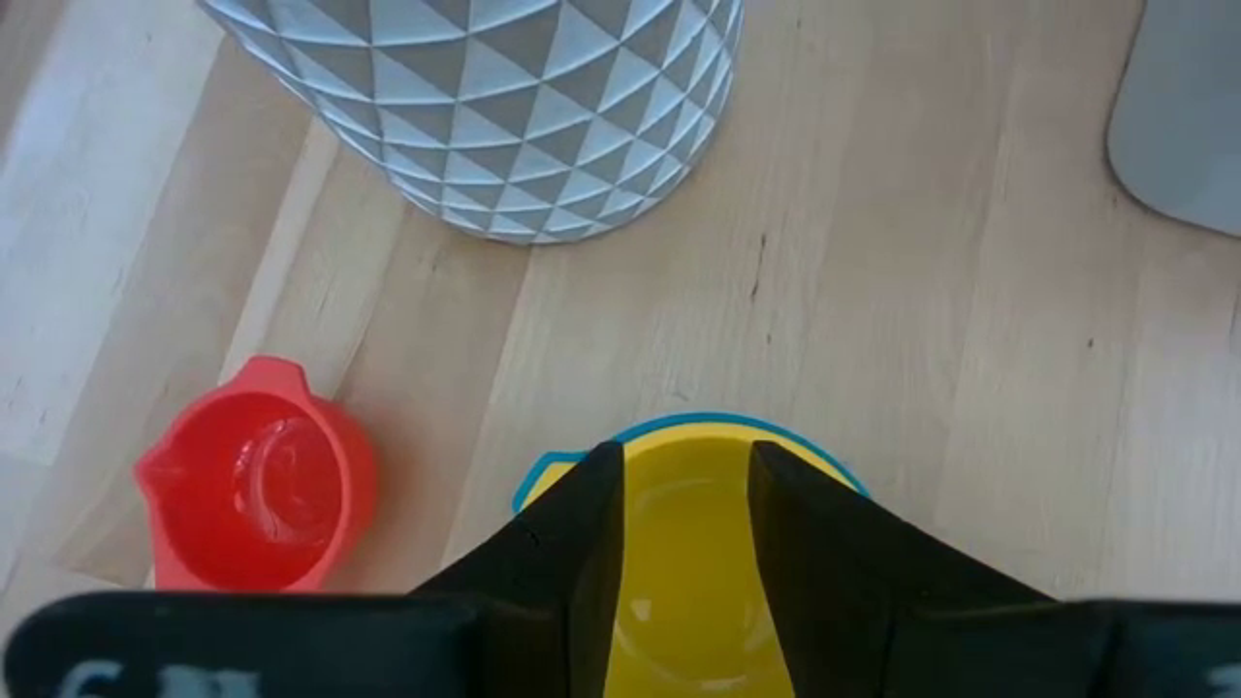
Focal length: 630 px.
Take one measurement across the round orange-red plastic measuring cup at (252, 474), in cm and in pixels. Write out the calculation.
Physical size ~ 6.5 cm
Edges: (136, 474), (375, 474)
Apparent size = 375 - 136 = 239 px
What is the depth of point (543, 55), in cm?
11.7
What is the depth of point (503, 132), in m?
0.137
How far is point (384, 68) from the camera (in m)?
0.114
